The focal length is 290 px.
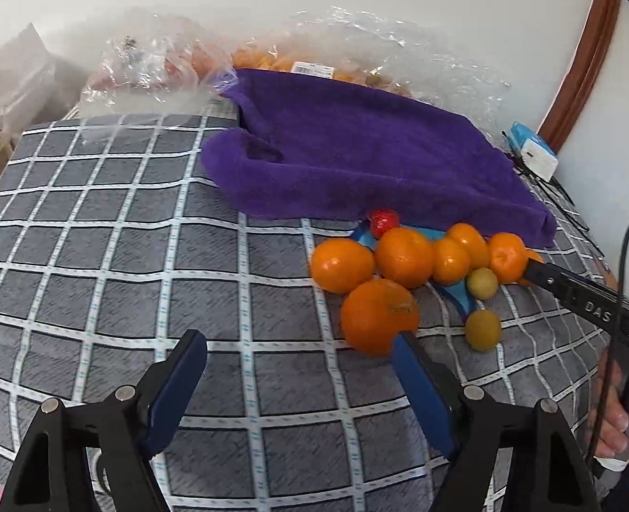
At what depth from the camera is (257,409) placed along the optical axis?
11.3cm

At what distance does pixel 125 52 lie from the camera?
0.215 metres

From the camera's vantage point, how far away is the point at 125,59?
8.45 inches

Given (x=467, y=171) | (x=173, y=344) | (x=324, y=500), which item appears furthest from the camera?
(x=467, y=171)

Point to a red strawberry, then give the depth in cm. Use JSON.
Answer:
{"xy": [383, 221], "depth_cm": 19.1}

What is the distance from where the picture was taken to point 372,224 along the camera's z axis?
196mm

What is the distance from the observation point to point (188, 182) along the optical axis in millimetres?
187

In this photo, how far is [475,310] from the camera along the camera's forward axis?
18.3cm

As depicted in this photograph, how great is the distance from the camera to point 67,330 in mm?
106

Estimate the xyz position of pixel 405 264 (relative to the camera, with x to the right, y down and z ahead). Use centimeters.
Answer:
(5.4, 0.5, 16.4)

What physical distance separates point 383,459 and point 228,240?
147mm

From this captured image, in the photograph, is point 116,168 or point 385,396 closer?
point 385,396

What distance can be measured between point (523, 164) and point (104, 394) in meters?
0.638

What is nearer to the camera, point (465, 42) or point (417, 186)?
point (417, 186)

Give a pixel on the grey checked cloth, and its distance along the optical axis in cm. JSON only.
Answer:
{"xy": [116, 261], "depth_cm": 14.1}

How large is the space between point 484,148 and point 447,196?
211 mm

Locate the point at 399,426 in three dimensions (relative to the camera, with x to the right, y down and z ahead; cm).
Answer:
(4.3, 8.3, 12.0)

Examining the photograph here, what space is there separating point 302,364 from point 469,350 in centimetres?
11.0

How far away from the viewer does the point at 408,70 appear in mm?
381
